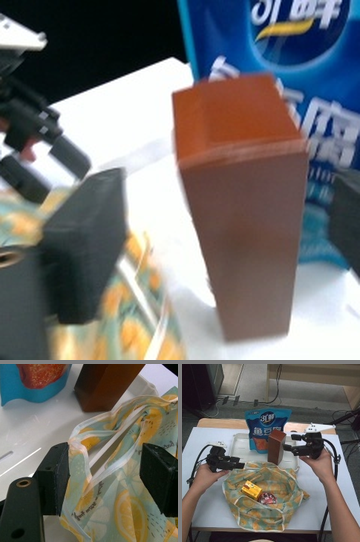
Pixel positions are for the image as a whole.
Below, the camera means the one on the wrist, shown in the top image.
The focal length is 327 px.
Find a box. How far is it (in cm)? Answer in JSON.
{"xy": [240, 150], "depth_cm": 11.8}
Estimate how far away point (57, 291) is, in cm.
7.1
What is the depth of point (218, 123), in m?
0.130
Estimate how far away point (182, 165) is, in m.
0.119
